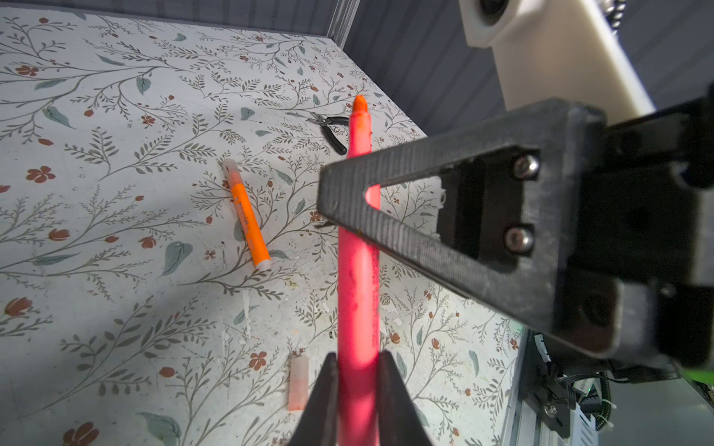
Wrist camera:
Suppose a cable pulls the orange pen at pixel [251, 229] and the black-handled pliers at pixel [323, 121] toward the lens at the same speed. Does the black-handled pliers at pixel [323, 121] arrive first? No
If a flash went off at the camera, which object would its light reach last, the red-pink plastic marker pen at pixel [358, 257] or the orange pen at pixel [251, 229]? The orange pen
Suppose a depth sensor read the black-handled pliers at pixel [323, 121] as exactly as far away as the red-pink plastic marker pen at pixel [358, 257], and the reading for the red-pink plastic marker pen at pixel [358, 257] was accurate. Was the reading for the black-handled pliers at pixel [323, 121] too low or too high? Too low
